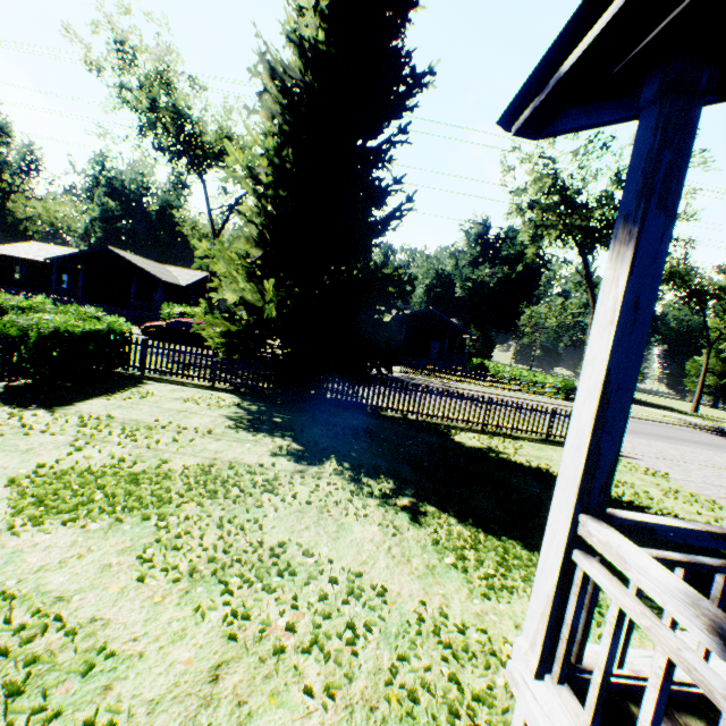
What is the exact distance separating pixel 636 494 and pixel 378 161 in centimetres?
1182

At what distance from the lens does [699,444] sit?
1948 cm

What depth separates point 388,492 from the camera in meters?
6.63

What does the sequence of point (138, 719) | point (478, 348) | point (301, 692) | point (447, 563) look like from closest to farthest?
point (138, 719) < point (301, 692) < point (447, 563) < point (478, 348)

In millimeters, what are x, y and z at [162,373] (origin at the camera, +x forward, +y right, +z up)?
(13250, -7308, -393)

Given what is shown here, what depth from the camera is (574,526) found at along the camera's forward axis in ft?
6.64

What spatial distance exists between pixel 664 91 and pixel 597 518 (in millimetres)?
2260

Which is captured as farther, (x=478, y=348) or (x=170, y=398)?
(x=478, y=348)

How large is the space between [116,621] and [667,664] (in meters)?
3.94

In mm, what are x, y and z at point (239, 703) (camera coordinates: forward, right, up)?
(2686, -911, -2522)

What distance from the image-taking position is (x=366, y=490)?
6.58 m

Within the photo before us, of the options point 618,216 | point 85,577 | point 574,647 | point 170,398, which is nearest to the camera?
point 618,216

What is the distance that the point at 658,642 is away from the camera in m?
1.47

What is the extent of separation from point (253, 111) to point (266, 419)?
8678 millimetres

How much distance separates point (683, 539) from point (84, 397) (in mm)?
11458

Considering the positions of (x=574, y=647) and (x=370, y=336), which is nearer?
(x=574, y=647)

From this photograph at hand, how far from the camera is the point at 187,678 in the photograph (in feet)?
9.18

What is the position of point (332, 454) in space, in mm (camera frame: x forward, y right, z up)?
(8203, -679, -2064)

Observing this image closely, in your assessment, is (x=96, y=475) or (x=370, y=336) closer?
(x=96, y=475)

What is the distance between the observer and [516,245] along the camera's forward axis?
50.8 metres

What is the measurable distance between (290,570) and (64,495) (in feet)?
10.5

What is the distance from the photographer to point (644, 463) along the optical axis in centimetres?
1280

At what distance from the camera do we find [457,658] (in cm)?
335
